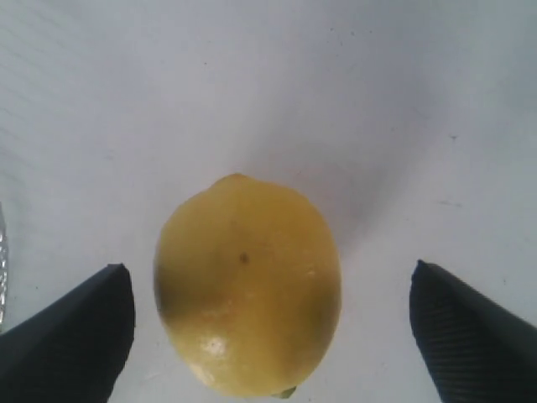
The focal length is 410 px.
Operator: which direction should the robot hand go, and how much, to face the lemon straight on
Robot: left by 0.2 inches, up by 0.5 inches
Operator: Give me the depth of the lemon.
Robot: approx. 4.1 inches
